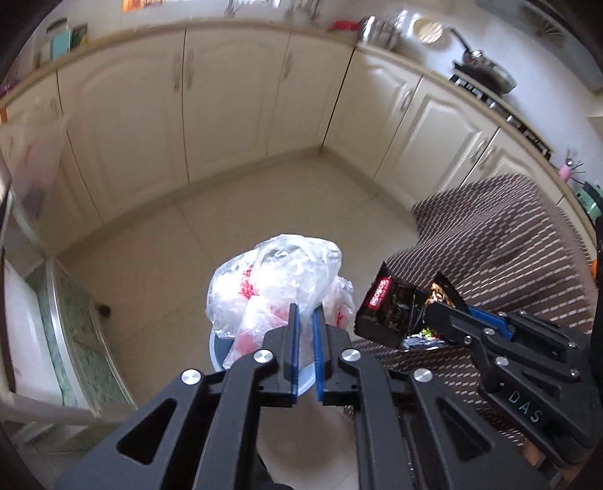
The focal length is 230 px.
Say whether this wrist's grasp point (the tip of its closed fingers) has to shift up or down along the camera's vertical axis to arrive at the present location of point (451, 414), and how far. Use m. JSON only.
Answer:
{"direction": "down", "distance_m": 0.016}

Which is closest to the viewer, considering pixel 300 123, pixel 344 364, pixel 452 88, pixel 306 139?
pixel 344 364

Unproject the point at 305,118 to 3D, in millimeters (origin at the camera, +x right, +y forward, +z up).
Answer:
(7, 1083, 702)

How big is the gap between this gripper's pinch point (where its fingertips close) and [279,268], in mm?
29

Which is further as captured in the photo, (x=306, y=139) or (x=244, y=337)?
(x=306, y=139)

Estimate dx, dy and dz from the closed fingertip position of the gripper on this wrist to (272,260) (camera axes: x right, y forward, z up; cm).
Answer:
(-1.9, 1.0, 3.0)

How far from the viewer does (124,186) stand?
0.669m

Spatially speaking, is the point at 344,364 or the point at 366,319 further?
the point at 366,319

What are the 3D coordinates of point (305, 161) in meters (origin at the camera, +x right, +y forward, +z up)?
(0.013, 1.336, 0.545)

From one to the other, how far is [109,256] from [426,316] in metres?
1.041

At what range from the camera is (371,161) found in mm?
1180

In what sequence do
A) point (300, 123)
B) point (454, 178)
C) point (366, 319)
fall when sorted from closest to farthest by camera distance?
point (366, 319), point (454, 178), point (300, 123)

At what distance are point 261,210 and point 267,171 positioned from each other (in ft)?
0.997

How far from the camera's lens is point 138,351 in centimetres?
55.6

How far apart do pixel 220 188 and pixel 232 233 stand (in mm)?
294

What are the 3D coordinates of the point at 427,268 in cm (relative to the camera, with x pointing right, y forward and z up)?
(20.7, 34.8, -2.9)

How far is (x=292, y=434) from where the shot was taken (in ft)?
1.744

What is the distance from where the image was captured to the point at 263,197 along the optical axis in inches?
42.16

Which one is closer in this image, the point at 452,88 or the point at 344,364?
the point at 344,364

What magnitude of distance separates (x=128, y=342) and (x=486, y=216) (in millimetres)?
964

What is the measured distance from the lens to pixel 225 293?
0.148 meters

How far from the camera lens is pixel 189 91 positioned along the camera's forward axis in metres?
0.592

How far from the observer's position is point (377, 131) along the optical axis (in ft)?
3.448

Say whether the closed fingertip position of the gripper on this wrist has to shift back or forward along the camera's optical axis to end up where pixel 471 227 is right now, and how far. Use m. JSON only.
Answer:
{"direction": "forward", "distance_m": 0.152}

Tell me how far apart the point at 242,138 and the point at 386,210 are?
2.766ft

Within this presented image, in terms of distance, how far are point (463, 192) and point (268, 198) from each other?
0.861m

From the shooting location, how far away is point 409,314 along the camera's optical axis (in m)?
0.137
